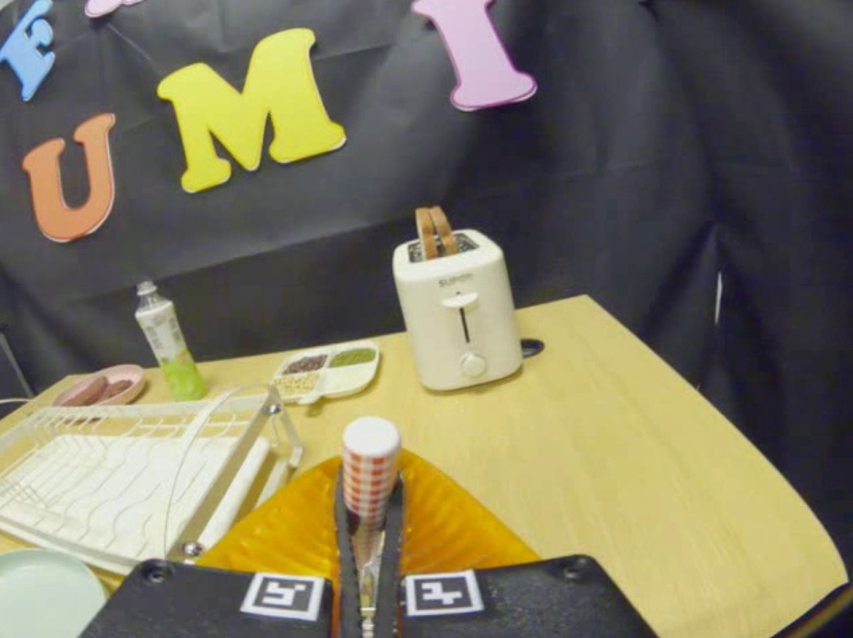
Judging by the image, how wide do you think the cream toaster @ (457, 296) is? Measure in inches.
4.9
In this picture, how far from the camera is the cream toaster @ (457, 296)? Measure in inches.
18.2
